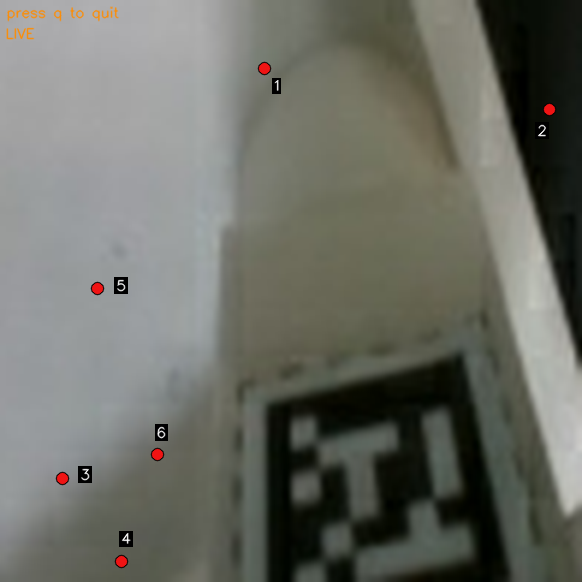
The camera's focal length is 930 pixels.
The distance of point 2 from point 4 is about 0.081 metres.
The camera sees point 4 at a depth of 0.159 metres.
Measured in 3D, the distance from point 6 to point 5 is 0.019 metres.
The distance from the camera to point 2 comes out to 0.141 metres.
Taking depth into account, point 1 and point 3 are 0.052 metres apart.
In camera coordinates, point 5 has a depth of 0.146 metres.
